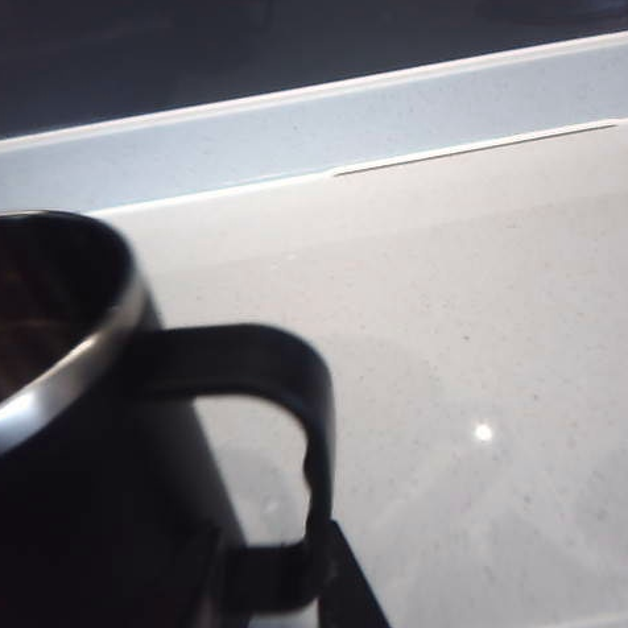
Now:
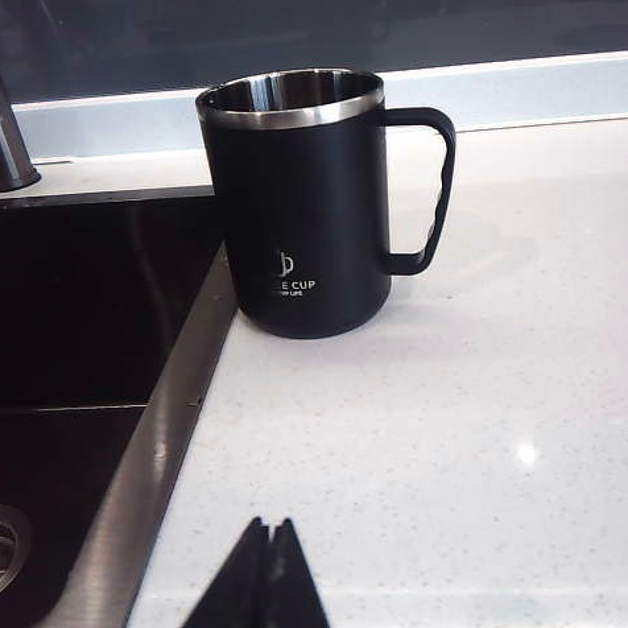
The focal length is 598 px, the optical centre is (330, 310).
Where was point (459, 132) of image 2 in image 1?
[369, 169]
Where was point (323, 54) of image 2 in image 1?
[163, 78]
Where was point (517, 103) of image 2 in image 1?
[442, 123]
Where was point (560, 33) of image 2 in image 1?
[490, 22]
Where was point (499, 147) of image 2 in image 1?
[424, 193]
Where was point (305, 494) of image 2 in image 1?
out of view
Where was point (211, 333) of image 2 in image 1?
out of view
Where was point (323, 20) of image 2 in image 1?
[153, 30]
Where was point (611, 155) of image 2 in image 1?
[580, 199]
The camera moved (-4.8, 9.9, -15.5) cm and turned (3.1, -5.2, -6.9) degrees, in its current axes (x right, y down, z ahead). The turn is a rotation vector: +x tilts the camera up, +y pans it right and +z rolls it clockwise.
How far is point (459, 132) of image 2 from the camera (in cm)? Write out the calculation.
Same point in image 1: (369, 169)
Lens distortion: small
Without the rotation = (369, 169) rotated by (-3.1, 5.2, 6.9) degrees = (438, 210)
Shift in y = 210 - 132 = 78 px
Pixels from centre = 210 - 310 = -100 px
Depth = (focal length × move down - pixels from centre × move ahead) / shift = (598 × 9.9 - (-100) × (-15.5)) / 78 = (5920.2 - 1550) / 78 = 4370.2 / 78 = 56.0 cm
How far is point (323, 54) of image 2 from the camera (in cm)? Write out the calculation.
Same point in image 1: (163, 78)
Lens distortion: small
Without the rotation = (163, 78) rotated by (-3.1, 5.2, 6.9) degrees = (249, 104)
Shift in x = 249 - 323 = -74 px
Pixels from centre = 249 - 330 = -81 px
Depth = (focal length × move right - pixels from centre × move ahead) / shift = (598 × (-4.8) - (-81) × (-15.5)) / (-74) = (-2870.4 - 1255.5) / (-74) = -4125.9 / (-74) = 55.8 cm
